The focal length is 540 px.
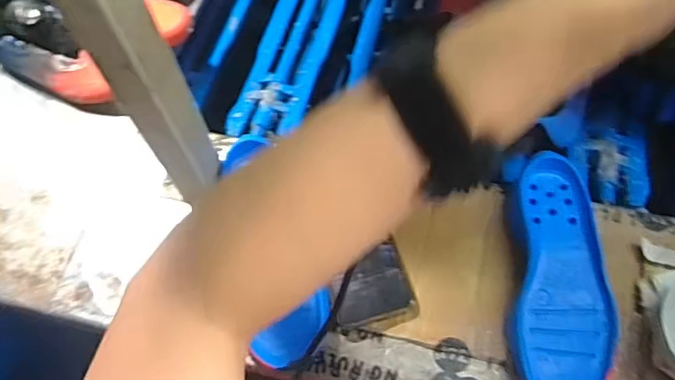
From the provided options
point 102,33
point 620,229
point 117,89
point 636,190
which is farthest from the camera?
point 636,190

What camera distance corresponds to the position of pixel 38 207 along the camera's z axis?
604mm

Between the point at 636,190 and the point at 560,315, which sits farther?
the point at 636,190

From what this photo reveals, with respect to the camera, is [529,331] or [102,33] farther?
[529,331]

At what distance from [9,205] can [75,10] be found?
1.120 feet

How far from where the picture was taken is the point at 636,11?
0.607 feet

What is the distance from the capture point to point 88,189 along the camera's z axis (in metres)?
0.67

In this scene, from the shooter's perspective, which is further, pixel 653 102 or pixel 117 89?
pixel 653 102

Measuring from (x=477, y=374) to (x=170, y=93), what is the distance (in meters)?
0.36

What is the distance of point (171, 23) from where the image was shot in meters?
0.67

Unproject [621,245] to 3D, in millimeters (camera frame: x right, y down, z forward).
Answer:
(279, 54, 524)

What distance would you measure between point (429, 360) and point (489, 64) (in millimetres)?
366

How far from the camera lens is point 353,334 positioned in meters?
0.51

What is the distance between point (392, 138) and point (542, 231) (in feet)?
1.20

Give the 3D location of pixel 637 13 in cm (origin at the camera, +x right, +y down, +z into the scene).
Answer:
(10.6, -6.2, 18.6)

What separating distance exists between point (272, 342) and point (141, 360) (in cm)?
28.6

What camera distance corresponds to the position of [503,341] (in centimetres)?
49.6

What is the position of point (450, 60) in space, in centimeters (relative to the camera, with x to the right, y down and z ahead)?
(4.3, -4.9, 20.0)

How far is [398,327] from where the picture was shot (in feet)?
1.67

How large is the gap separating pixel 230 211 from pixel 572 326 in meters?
0.39

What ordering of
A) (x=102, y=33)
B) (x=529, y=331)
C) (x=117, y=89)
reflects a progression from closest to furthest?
(x=102, y=33), (x=117, y=89), (x=529, y=331)

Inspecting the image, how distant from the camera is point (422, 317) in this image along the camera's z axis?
20.16 inches

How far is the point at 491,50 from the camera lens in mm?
194
